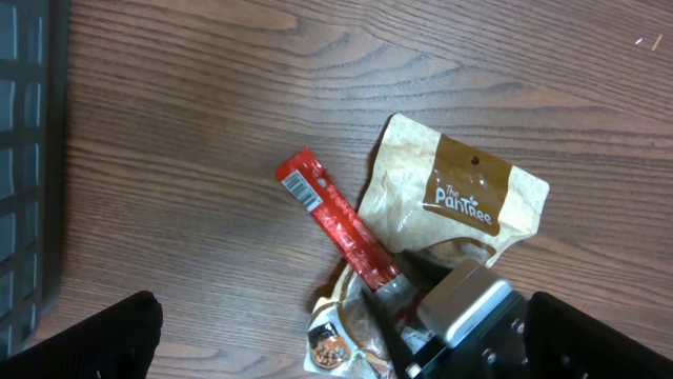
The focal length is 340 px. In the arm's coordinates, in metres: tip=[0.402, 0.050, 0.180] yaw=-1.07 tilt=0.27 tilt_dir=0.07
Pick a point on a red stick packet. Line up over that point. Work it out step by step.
Red stick packet: at (302, 175)
Where the gripper would land: (310, 185)
Error right in the picture ≈ -0.007 m
Error up in the picture ≈ 0.008 m
Picture right, in the arm's axes = (cos(yaw), sin(yaw)) = (cos(-1.07), sin(-1.07)) = (0.480, -0.877)
Picture up, in the arm's axes = (-sin(yaw), cos(yaw)) = (0.877, 0.480)
Move = error right × picture right + error up × picture up = -0.007 × (0.480, -0.877) + 0.008 × (0.877, 0.480) = (0.004, 0.010) m
Target = tip + move = (0.402, 0.050) + (0.004, 0.010) = (0.406, 0.060) m
Distance to move = √(0.004² + 0.010²) = 0.011 m
Lined up to begin with (within 0.02 m)? 0.011 < 0.02, so yes
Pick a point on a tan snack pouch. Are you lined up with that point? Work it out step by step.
Tan snack pouch: at (452, 205)
Where the gripper would land: (310, 185)
Error right in the picture ≈ 0.109 m
Error up in the picture ≈ -0.013 m
Picture right, in the arm's axes = (cos(yaw), sin(yaw)) = (cos(-1.07), sin(-1.07)) = (0.480, -0.877)
Picture up, in the arm's axes = (-sin(yaw), cos(yaw)) = (0.877, 0.480)
Move = error right × picture right + error up × picture up = 0.109 × (0.480, -0.877) + (-0.013) × (0.877, 0.480) = (0.041, -0.102) m
Target = tip + move = (0.402, 0.050) + (0.041, -0.102) = (0.443, -0.052) m
Distance to move = √(0.041² + (-0.102)²) = 0.110 m
Lined up (within 0.02 m)? 0.110 ≥ 0.02, so no
